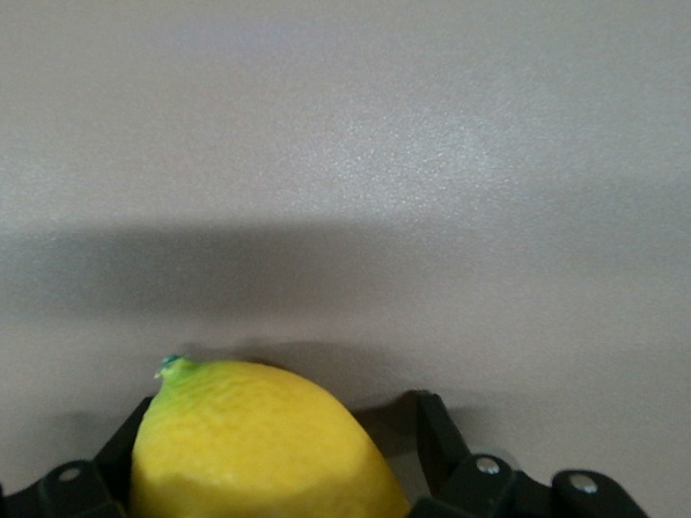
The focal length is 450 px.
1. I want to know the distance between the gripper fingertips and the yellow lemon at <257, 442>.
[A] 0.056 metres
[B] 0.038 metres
A
